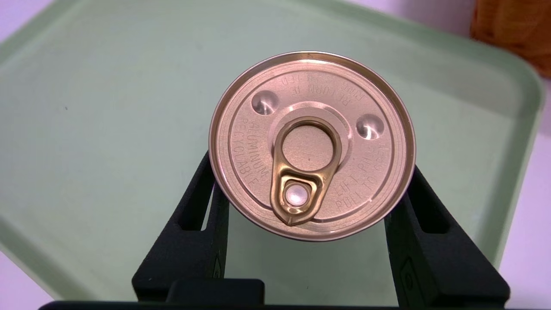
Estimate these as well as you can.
### Give me a length estimate for the gold pull-tab lid.
3.5 centimetres.

### Teleop here, how wide is the gold pull-tab lid so I can set the jaws?
1.9 centimetres.

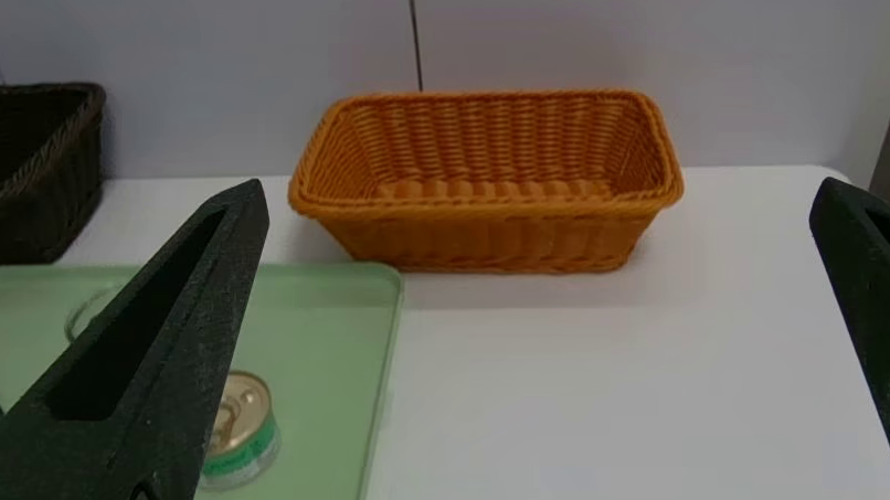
### Give me a length estimate for the orange basket.
28.9 centimetres.

